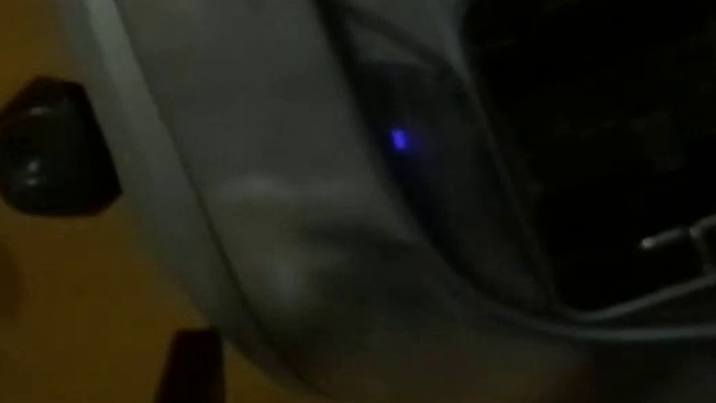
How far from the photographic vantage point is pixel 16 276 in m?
0.321

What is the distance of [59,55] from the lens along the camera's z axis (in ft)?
1.009

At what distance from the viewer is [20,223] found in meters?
0.318

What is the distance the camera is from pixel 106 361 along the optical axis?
1.060 ft

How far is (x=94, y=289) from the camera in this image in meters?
0.319

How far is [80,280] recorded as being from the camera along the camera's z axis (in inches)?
12.57

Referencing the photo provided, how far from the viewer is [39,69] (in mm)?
309

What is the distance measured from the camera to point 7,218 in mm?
318
